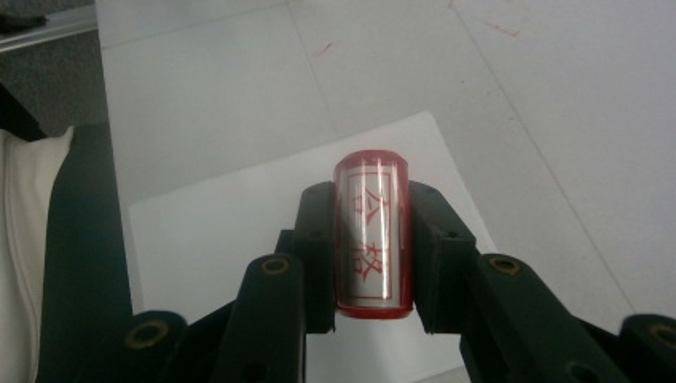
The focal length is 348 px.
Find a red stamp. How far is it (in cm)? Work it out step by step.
Pixel: (370, 232)
Endpoints: (371, 150), (375, 317)
Size in pixels = √((375 - 371)² + (317 - 150)²) = 167 px
True size ≈ 4.3 cm
Depth = focal length · true size / size in pixels = 348 · 4.3 / 167 = 9.0 cm
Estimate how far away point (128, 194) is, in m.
0.160
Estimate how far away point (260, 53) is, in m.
0.189
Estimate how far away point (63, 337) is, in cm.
17.6
